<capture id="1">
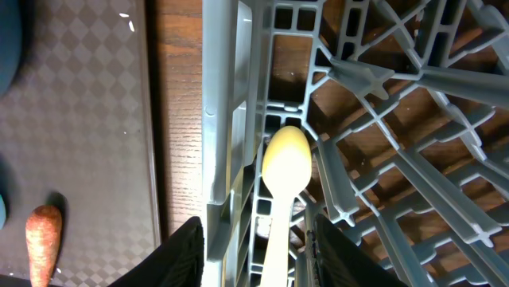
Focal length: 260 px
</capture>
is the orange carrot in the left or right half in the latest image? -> left
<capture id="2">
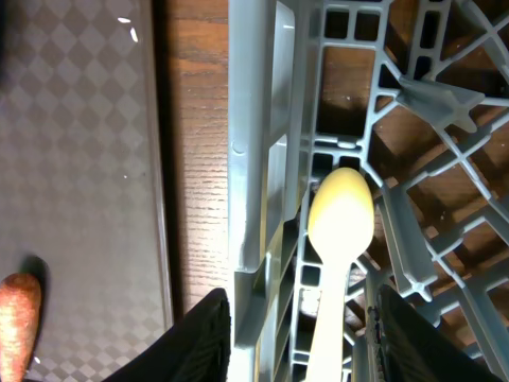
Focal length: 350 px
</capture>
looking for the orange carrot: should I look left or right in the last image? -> left
